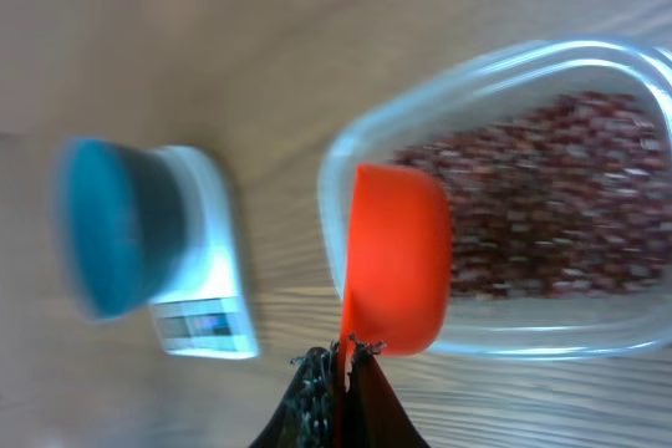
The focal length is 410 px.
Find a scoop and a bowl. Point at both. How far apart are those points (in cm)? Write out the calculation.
Scoop: pixel (398, 229), depth: about 11.6 cm
Bowl: pixel (512, 80), depth: about 15.8 cm
Difference in the image plane: about 7.7 cm
Depth difference = 15.8 - 11.6 = 4.2 cm
Straight-line distance = sqrt(difference in the image plane^2 + depth difference^2) = sqrt(7.7^2 + 4.2^2) = 8.8 cm
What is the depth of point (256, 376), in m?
0.39
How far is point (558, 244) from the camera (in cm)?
18.4
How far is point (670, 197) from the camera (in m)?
0.15
